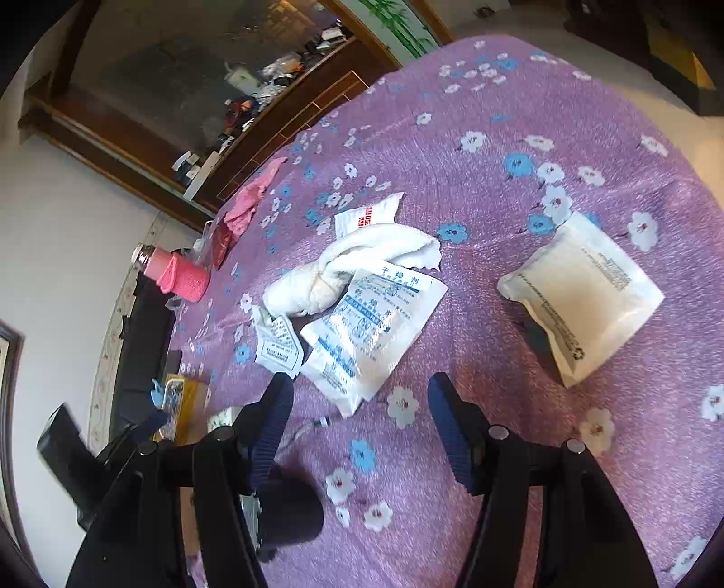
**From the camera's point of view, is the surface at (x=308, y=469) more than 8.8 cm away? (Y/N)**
Y.

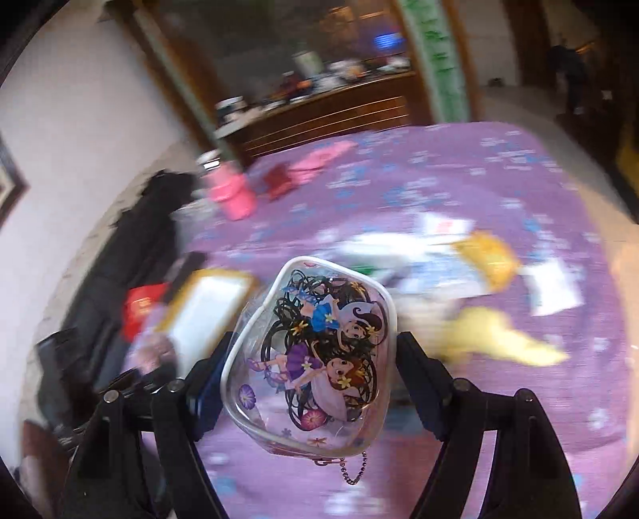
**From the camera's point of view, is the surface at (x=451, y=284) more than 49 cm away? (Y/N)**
N.

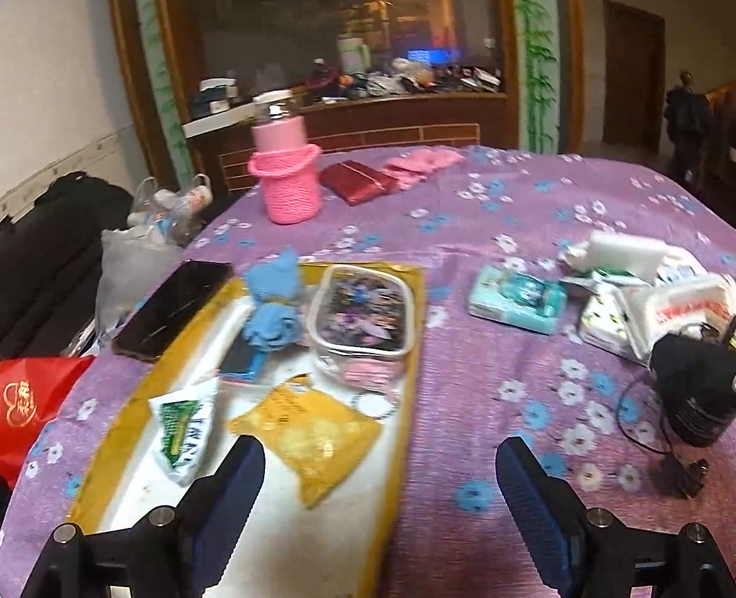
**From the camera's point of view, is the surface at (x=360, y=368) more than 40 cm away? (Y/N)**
N.

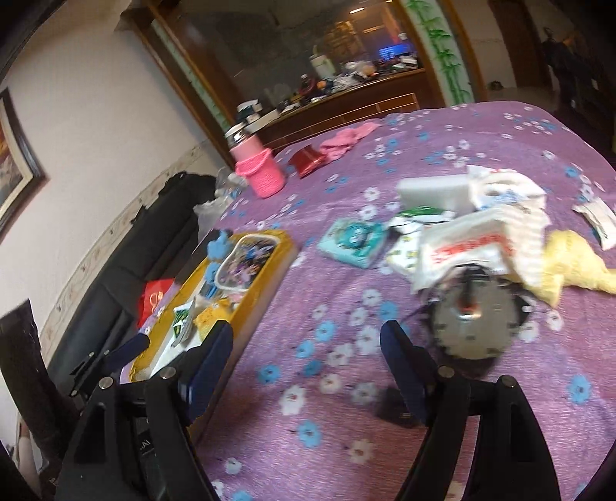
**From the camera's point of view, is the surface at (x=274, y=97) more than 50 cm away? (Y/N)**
Y.

